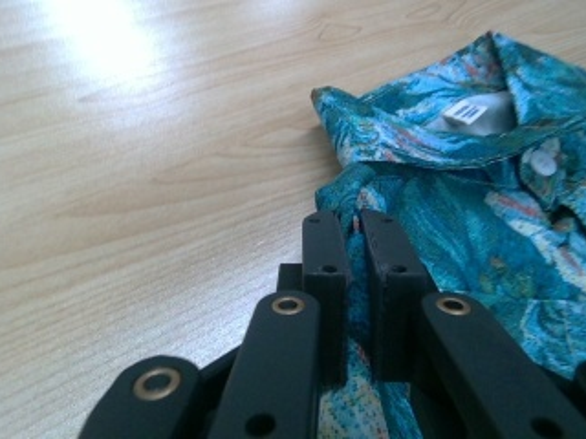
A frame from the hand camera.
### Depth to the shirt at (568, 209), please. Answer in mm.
The shirt at (568, 209) sits about 158 millimetres away.

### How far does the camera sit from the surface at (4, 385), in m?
Estimated at 0.111 metres.

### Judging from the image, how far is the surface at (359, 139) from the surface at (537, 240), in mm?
75 millimetres or so.

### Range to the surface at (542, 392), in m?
Depth: 0.049 metres.

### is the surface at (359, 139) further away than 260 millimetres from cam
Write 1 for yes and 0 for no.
0

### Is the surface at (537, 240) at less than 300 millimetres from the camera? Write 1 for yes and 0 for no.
1

